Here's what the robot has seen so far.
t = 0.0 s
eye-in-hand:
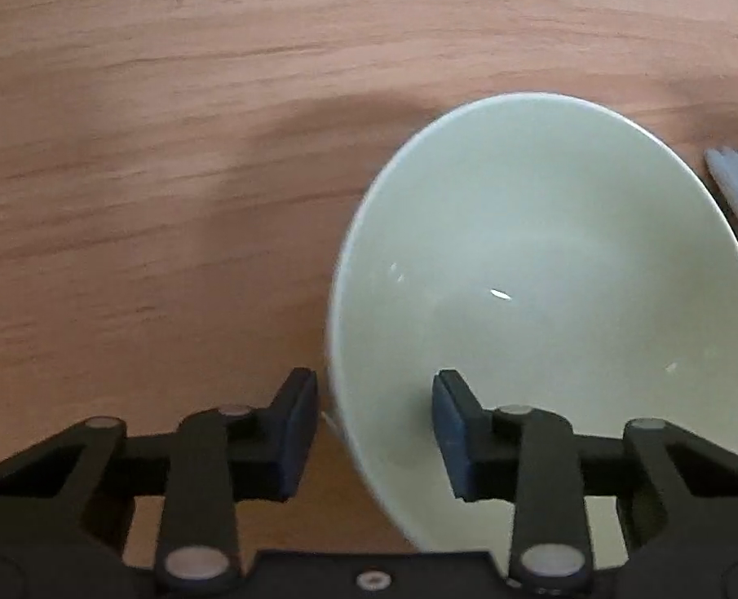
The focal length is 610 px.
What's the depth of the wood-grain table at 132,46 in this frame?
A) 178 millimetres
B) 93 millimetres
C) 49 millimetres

A

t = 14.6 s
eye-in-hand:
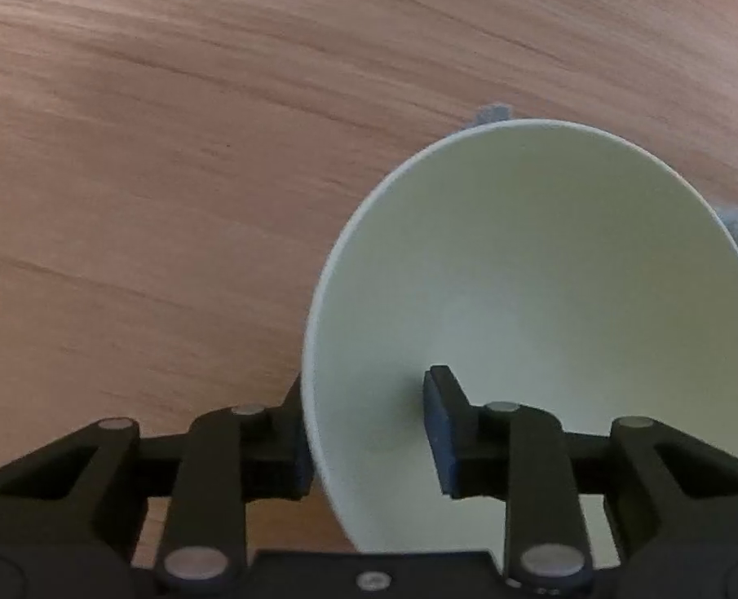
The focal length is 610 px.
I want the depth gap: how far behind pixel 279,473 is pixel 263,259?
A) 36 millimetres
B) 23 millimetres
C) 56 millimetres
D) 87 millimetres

D

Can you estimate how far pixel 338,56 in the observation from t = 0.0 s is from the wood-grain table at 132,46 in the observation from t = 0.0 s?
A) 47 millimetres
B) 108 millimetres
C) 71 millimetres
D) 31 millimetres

C

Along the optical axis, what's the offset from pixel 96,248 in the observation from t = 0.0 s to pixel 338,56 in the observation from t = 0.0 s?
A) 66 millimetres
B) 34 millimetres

B

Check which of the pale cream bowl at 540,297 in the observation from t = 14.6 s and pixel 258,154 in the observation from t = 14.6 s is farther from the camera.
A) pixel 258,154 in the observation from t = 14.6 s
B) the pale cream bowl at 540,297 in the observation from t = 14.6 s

A

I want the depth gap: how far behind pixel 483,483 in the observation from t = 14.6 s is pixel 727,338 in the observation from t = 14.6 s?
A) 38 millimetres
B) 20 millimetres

A

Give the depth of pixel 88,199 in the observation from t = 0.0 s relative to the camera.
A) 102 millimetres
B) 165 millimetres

B

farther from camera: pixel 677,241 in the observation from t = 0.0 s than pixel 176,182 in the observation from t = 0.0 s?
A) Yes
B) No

B

